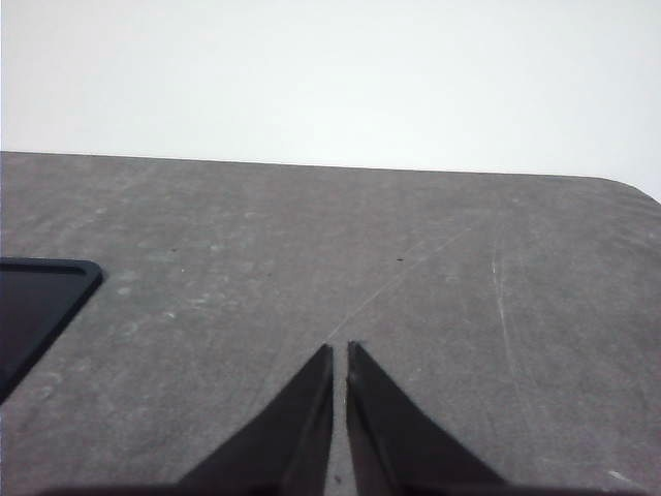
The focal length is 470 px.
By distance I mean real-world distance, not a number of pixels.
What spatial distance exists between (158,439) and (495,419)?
203 millimetres

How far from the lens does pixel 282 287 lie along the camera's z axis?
41.4cm

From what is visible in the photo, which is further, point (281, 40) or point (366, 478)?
point (281, 40)

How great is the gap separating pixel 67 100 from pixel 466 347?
65.7 centimetres

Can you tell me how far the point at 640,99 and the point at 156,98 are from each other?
0.701m

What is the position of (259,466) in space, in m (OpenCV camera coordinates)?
(-0.012, 0.033, 0.071)

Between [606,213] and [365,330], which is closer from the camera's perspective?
[365,330]

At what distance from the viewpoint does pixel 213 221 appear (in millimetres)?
527

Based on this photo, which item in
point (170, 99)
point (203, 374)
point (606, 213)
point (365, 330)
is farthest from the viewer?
point (170, 99)

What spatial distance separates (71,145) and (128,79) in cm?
14.3

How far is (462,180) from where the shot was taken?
2.314ft

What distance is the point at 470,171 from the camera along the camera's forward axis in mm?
732

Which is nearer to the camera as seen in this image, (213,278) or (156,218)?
(213,278)

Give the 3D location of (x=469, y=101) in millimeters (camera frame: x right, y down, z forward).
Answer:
(189, -211, 683)

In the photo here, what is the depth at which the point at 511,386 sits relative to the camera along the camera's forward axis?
320 millimetres

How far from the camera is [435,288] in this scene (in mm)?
427

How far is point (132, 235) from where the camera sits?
48.8cm

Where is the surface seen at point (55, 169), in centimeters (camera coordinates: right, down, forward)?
(-39.4, -10.7, 65.2)

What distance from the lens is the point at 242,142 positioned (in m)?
0.710

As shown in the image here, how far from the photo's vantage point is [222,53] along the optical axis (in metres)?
0.653

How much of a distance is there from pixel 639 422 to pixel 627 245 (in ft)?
0.954

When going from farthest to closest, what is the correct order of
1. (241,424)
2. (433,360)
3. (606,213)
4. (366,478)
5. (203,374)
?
(606,213) > (433,360) > (203,374) > (241,424) > (366,478)

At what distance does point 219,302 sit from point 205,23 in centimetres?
43.3
